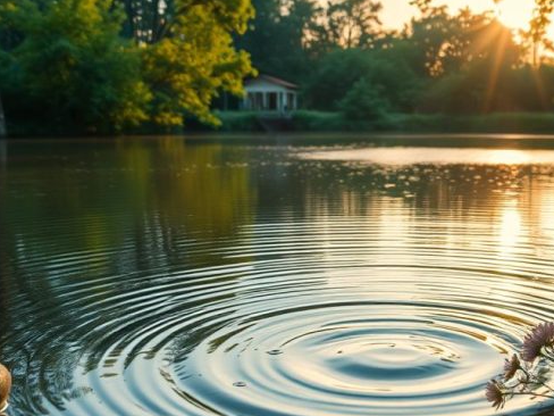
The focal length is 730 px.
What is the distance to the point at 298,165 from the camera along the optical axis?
19201 millimetres

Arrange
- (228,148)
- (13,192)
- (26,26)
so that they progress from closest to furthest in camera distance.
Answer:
1. (13,192)
2. (228,148)
3. (26,26)

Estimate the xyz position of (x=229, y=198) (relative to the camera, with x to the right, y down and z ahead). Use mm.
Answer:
(-726, -154, 12033)

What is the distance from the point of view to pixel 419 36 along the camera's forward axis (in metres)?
64.9

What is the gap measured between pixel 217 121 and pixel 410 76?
25000mm

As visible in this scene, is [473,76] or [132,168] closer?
[132,168]

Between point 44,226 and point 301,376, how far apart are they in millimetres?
6183

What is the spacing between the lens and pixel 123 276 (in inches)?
246

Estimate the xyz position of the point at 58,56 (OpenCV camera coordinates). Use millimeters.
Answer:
(-10440, -7374, 37969)

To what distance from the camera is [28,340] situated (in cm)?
465

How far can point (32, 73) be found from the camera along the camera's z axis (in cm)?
3940

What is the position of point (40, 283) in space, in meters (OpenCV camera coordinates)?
(-1.83, 0.60, 6.13)

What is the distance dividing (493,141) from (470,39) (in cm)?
2934

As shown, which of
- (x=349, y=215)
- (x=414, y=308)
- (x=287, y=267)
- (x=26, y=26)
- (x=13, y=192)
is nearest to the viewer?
(x=414, y=308)

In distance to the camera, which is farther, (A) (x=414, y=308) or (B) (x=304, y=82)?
(B) (x=304, y=82)

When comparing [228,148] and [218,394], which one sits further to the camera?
[228,148]

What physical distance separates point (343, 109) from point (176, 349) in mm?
53745

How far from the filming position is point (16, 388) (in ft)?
12.6

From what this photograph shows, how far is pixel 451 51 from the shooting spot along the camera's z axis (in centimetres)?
6371

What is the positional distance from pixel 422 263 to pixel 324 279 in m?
1.07

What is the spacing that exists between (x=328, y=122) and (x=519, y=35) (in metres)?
44.6

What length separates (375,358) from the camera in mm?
3955

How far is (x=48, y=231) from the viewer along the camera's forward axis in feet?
29.0
